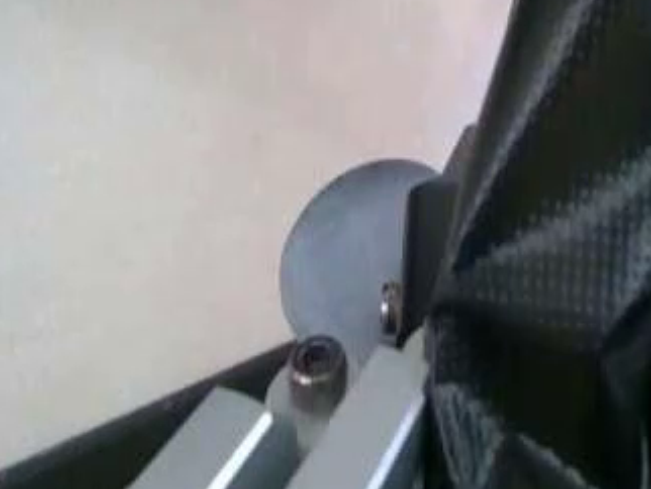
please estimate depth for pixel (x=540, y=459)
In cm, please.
8.0

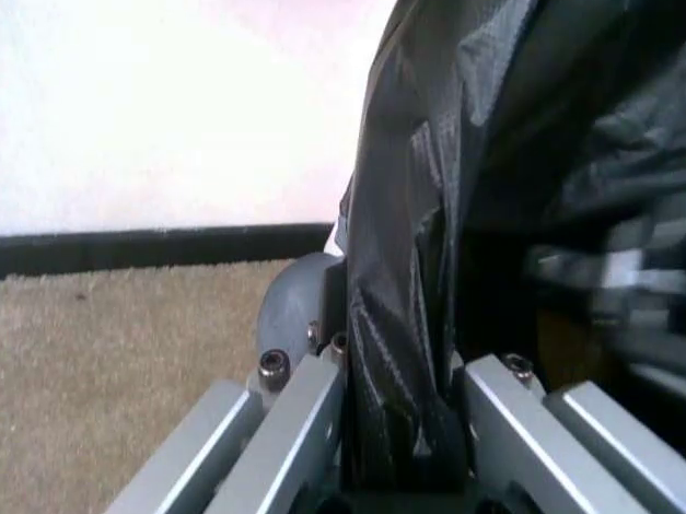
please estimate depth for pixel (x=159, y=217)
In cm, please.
44.7

